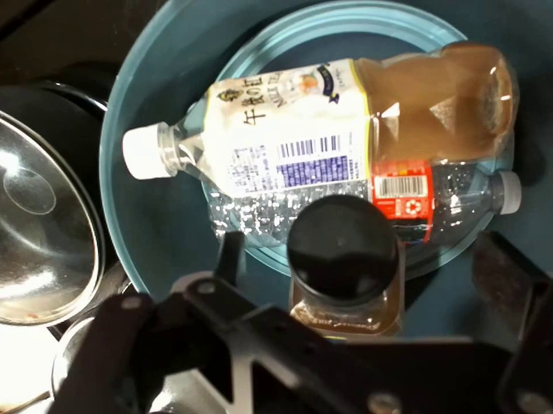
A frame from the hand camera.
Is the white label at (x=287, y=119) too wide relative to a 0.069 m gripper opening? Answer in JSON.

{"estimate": true}

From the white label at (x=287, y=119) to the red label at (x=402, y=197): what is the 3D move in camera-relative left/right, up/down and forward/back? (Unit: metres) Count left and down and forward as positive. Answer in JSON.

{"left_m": -0.071, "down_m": 0.040, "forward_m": 0.038}

